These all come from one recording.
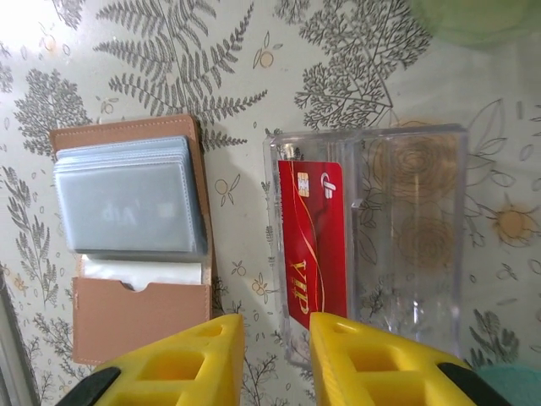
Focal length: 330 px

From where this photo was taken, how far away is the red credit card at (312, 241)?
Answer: 149 mm
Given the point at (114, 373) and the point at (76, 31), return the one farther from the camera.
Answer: the point at (76, 31)
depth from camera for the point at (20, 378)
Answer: 281 mm
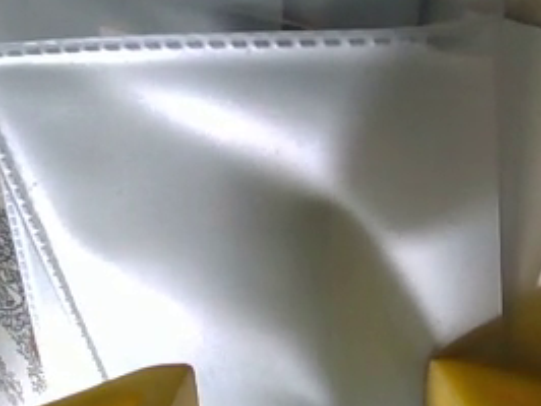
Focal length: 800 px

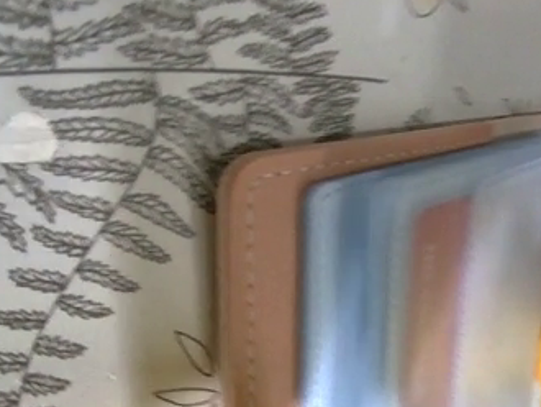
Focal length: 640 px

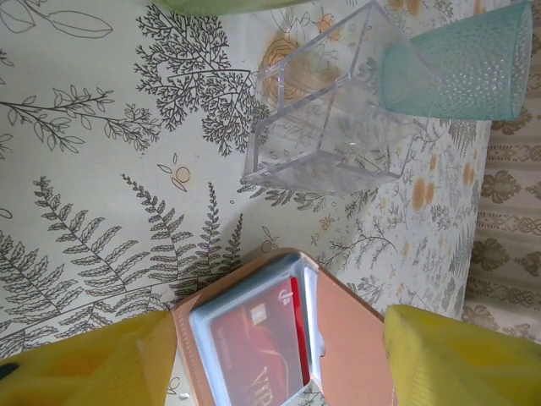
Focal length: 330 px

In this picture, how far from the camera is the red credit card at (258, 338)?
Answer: 174 mm
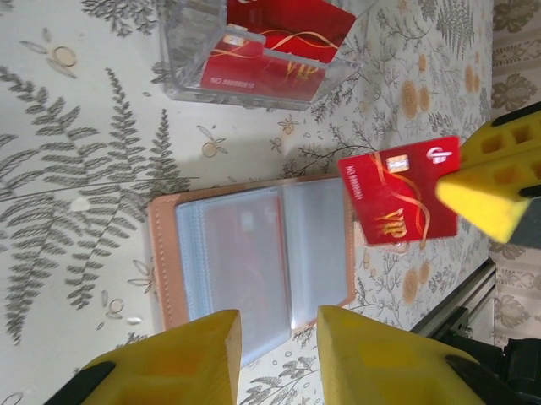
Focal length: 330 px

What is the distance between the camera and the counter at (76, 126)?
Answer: 131 mm
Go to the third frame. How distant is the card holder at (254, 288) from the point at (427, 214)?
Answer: 34 mm
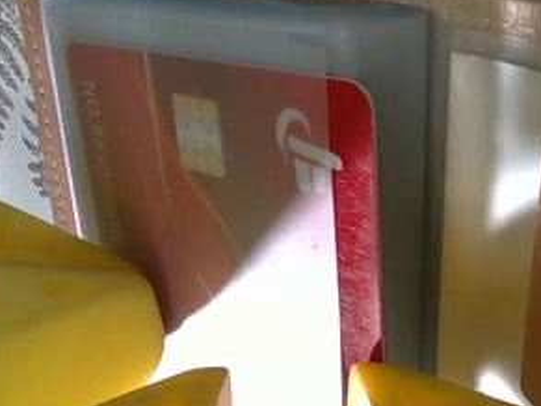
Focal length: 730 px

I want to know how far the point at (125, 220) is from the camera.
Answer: 116 mm
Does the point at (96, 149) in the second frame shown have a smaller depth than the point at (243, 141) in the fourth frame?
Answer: yep
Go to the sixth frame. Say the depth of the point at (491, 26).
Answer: 78 mm
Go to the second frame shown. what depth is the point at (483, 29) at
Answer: 69 mm
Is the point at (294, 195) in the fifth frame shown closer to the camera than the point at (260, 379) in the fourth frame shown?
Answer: nope
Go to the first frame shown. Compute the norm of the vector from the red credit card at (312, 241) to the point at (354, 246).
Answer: 35 mm
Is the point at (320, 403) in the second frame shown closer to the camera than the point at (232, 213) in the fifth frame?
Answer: yep
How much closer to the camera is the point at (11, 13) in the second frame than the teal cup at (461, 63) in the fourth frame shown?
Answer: 119 mm
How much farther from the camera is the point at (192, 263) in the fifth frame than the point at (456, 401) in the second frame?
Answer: 79 mm
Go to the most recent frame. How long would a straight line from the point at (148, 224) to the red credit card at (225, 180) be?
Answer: 21 mm
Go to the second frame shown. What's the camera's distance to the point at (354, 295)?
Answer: 90 mm
